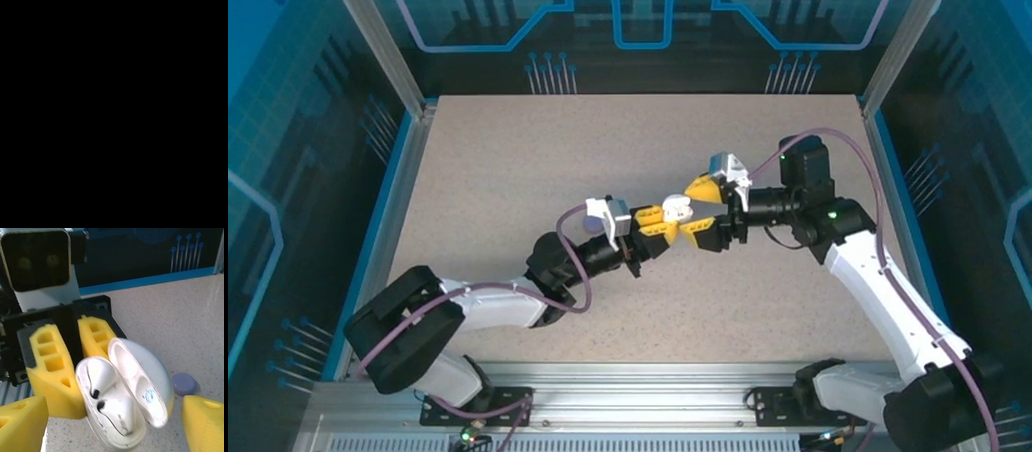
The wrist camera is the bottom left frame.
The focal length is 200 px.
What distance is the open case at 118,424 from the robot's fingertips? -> About 9 mm
